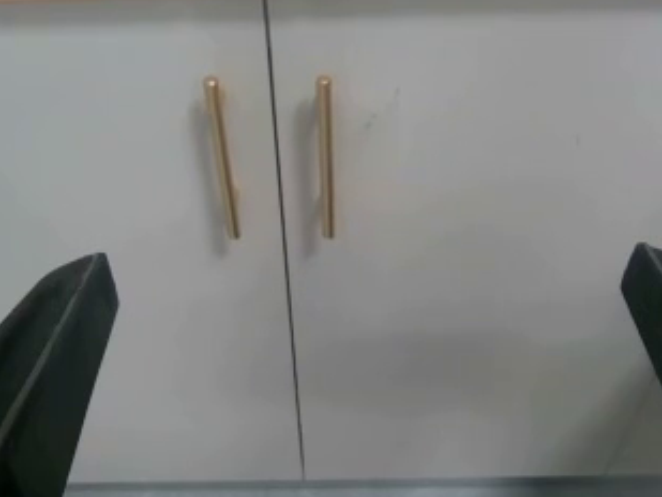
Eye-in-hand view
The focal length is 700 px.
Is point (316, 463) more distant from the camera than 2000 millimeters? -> no
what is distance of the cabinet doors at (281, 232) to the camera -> 617 millimeters
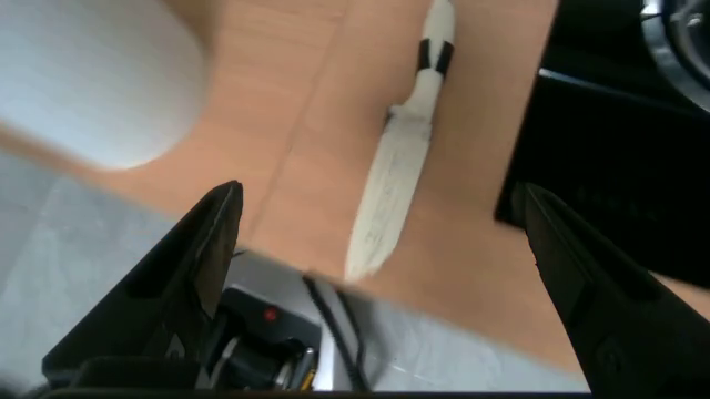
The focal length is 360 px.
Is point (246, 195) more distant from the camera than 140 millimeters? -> yes
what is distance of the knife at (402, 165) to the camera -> 311 millimeters
